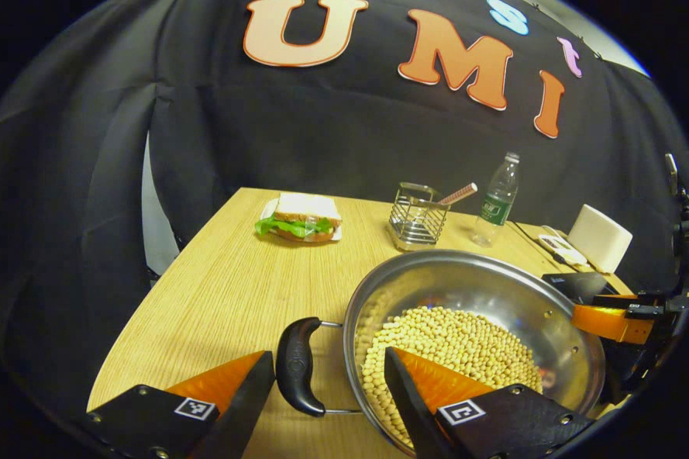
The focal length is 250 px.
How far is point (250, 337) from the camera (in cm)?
20.7
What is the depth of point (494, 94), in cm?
50.8
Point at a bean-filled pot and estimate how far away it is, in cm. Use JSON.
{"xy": [459, 281], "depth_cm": 25.4}
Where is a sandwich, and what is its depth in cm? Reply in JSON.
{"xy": [304, 220], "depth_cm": 36.7}
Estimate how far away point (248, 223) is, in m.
0.41
